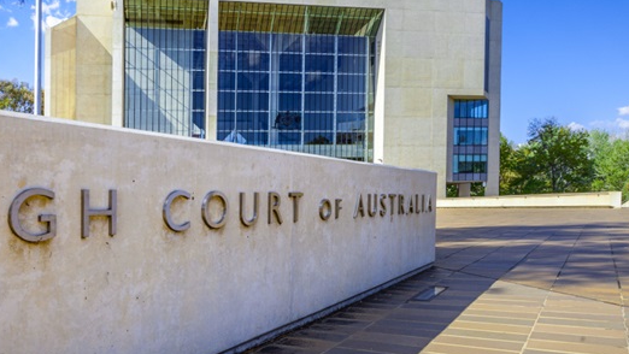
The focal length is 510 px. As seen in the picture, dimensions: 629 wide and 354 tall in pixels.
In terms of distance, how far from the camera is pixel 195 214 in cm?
350

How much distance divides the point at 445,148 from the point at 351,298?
40584 millimetres

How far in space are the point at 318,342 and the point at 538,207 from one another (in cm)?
2873

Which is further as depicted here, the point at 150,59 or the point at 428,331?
the point at 150,59

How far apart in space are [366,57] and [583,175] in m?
28.3

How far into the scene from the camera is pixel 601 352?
413 centimetres

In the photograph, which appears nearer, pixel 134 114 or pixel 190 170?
pixel 190 170

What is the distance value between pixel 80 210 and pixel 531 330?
3.97 m

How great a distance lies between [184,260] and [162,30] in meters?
43.4

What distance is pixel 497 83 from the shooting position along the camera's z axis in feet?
166

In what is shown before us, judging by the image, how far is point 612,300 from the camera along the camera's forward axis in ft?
19.8

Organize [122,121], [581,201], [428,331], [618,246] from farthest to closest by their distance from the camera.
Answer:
[122,121], [581,201], [618,246], [428,331]

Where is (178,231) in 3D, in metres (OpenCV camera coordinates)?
(-0.91, 0.37, 3.33)

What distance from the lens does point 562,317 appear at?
17.2 ft

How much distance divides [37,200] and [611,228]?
54.6 feet

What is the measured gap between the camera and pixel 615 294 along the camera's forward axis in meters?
6.35

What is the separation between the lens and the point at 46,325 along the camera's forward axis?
248 cm

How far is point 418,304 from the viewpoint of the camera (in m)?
5.79

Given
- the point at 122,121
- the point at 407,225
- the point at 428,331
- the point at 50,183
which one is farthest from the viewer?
the point at 122,121

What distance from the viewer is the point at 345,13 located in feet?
144

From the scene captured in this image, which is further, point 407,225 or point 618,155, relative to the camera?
point 618,155

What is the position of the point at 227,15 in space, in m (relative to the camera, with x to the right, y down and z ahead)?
(-7.44, -13.73, 42.11)

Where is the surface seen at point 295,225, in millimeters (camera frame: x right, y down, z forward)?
(-185, 447, 4716)
